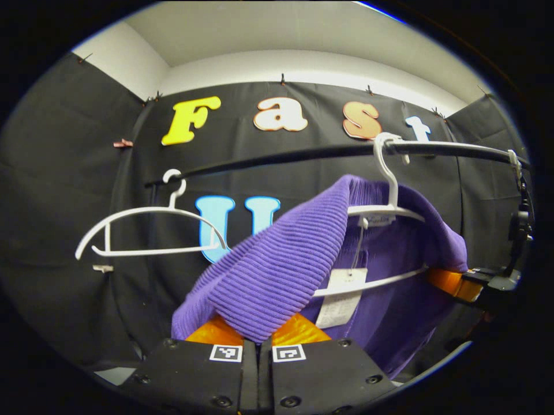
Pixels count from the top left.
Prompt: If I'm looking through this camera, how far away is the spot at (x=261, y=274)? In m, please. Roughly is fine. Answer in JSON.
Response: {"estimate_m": 0.10}

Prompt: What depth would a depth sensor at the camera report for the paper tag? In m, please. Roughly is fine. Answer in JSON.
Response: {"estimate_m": 0.17}

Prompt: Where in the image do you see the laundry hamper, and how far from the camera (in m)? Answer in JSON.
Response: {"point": null, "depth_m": null}

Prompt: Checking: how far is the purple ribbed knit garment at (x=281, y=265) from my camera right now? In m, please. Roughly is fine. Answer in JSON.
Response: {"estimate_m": 0.10}

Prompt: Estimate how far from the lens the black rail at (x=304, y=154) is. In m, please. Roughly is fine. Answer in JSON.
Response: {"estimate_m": 0.22}

